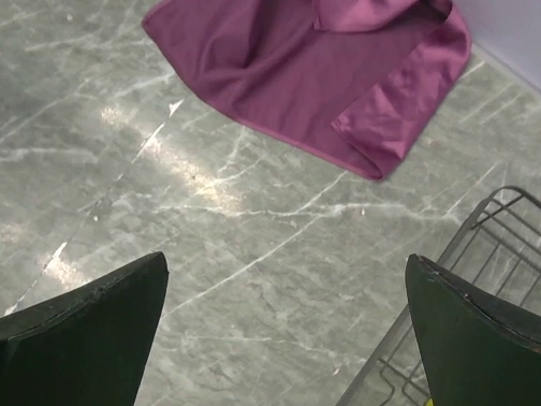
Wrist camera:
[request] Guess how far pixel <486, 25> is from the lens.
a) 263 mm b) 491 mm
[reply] b) 491 mm
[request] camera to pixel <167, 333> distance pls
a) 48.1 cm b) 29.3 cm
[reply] a) 48.1 cm
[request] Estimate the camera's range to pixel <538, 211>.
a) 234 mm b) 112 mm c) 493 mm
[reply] c) 493 mm
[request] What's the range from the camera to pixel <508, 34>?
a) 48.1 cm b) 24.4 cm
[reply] a) 48.1 cm
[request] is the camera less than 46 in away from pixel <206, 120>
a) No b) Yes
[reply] b) Yes
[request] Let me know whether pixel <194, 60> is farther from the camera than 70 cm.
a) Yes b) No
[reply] b) No
